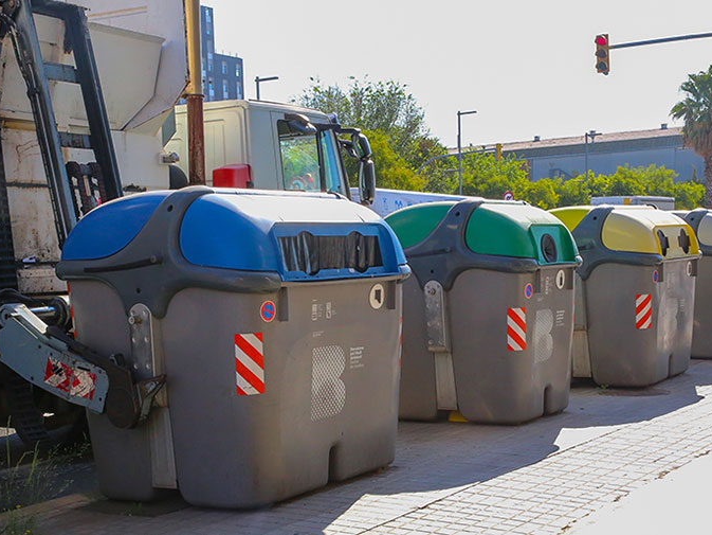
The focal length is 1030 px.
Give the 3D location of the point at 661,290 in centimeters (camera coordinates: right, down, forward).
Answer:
(305, 23, 1028)

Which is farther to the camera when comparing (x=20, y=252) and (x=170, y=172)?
(x=170, y=172)

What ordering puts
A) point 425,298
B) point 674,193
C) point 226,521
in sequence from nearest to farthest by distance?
point 226,521
point 425,298
point 674,193

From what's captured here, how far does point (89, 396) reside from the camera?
18.6 ft

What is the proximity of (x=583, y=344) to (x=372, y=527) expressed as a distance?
18.1ft

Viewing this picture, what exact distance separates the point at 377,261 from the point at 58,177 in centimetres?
211

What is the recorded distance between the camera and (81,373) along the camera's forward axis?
567 centimetres

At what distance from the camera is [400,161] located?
40.6 m

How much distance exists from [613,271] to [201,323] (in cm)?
572

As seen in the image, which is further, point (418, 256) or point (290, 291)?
point (418, 256)

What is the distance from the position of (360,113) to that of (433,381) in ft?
127

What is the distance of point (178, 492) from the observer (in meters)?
5.88

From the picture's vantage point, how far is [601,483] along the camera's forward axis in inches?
242

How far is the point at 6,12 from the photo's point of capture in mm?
6524

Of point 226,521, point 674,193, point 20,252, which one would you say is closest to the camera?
point 226,521

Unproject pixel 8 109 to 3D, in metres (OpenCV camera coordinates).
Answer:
(-2.27, -1.03, 6.76)

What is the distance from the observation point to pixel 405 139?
156 feet

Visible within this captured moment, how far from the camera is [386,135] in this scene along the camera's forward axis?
44.9 m

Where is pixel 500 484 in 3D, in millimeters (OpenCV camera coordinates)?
(865, 1294, 6151)

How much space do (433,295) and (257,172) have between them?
231 cm

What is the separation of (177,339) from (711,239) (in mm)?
8602

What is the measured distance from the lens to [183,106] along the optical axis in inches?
401

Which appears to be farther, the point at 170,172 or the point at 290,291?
the point at 170,172
